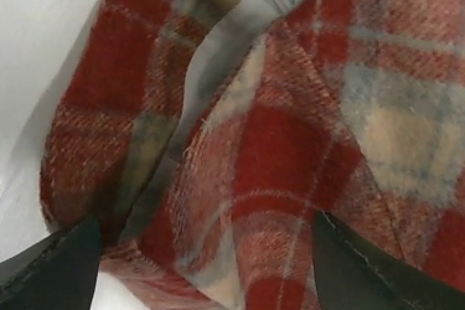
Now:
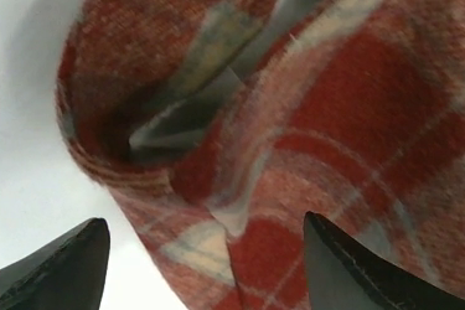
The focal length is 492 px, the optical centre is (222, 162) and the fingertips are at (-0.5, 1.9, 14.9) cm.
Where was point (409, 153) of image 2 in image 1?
[321, 179]
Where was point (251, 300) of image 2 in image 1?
out of view
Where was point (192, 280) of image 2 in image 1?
out of view
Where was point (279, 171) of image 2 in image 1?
[243, 240]
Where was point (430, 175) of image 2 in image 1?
[339, 192]
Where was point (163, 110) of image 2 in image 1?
[131, 210]
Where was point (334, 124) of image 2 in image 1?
[263, 178]
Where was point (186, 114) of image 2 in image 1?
[147, 206]
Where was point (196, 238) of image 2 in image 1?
out of view
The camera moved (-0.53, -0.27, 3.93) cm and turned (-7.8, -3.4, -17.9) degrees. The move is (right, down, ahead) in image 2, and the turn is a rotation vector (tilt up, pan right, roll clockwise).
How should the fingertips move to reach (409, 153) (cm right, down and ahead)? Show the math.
Same point in image 1: (321, 179)
Lens distortion: small
With the camera's turn undone = (321, 179) rotated by (7.8, 3.4, 17.9) degrees = (352, 147)
Disparity in x = 352 - 409 = -57 px
Pixels from centre = 352 - 222 = 130 px
Depth = (focal length * move right - pixels from centre * move ahead) / disparity = (492 * (-0.53) - 130 * 3.93) / (-57) = (-260.76 - 510.9) / (-57) = -771.66 / (-57) = 13.5 cm
Right of the camera = (x - centre x) * depth / focal length = (409 - 222) * 13.5 / 492 = 5.1 cm
Down from the camera = (y - centre y) * depth / focal length = (153 - 162) * 13.5 / 492 = -0.2 cm
Offset = (right, down, depth) - fingertips = (5.1, -0.2, 13.5) - (-0.5, 1.9, 14.9) = (5.6, -2.1, -1.4) cm
Between the fingers? no
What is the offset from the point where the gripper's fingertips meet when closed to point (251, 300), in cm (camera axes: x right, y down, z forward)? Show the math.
Same point in image 1: out of view, so can't triangulate
Depth by eye ≈ 21.5 cm
Right of the camera = (x - centre x) * depth / focal length = (251 - 222) * 21.5 / 492 = 1.3 cm
Down from the camera = (y - centre y) * depth / focal length = (300 - 162) * 21.5 / 492 = 6.0 cm
Offset = (right, down, depth) - fingertips = (1.3, 6.0, 21.5) - (-0.5, 1.9, 14.9) = (1.8, 4.1, 6.6) cm
Between the fingers? no
